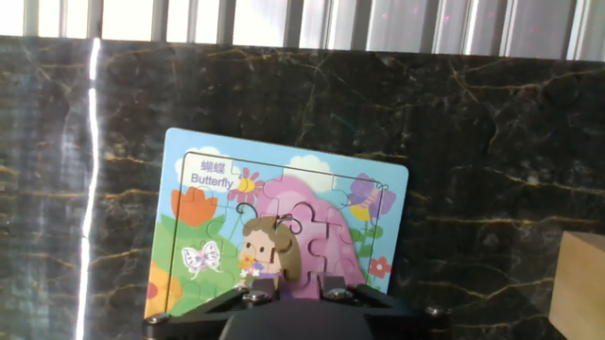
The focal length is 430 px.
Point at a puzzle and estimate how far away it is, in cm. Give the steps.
Location: (280, 212)
Edge pixels: (157, 222), (394, 251)
Size in the image = √((394 - 157)² + (251 - 222)²) = 239 px
Real size ≈ 14.6 cm
Depth = focal length × real size / size in the image = 430 × 14.6 / 239 = 26.3 cm
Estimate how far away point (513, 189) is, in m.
0.256
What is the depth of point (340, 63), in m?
0.252
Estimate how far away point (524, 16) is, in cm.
24.5
